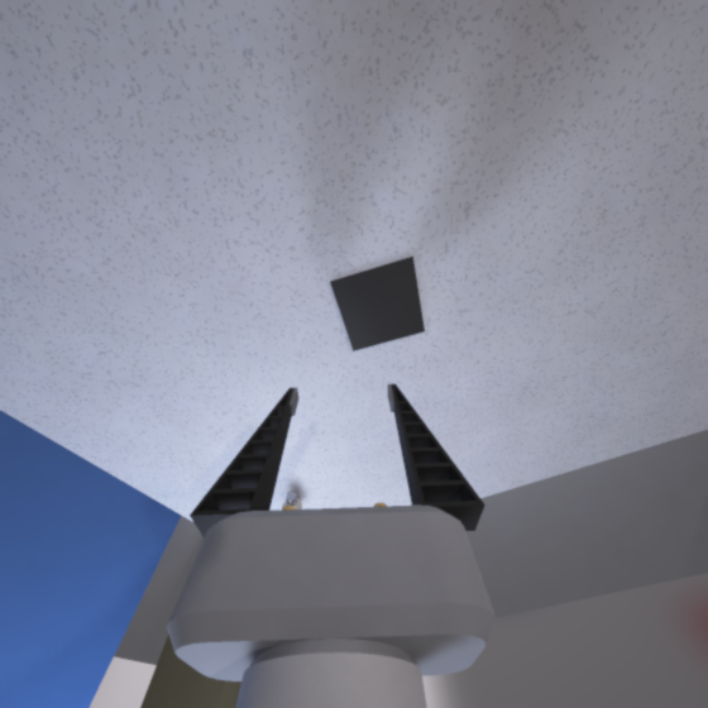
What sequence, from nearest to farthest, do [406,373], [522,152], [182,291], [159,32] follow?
[159,32] < [522,152] < [182,291] < [406,373]

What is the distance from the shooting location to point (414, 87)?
0.534ft

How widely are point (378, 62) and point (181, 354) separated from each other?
0.268m

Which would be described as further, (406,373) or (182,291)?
(406,373)

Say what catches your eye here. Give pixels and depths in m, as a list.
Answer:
- tile (379, 304): 0.233 m
- bulb (292, 501): 0.356 m

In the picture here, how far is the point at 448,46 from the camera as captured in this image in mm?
154

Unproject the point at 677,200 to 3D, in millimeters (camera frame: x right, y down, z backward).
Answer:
(252, -120, -205)

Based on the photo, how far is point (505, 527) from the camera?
6.604 feet

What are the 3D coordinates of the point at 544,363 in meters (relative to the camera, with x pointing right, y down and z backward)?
(0.204, 0.010, -0.282)

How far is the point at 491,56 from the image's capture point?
157mm

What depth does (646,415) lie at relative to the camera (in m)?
0.335

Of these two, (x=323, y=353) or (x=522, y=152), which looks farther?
(x=323, y=353)

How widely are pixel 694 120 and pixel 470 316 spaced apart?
18.7cm

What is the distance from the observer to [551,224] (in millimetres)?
209

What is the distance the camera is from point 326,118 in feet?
0.551

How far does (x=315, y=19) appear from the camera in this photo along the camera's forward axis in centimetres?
14.6

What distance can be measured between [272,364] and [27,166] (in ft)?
0.687

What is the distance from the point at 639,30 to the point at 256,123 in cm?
23.5
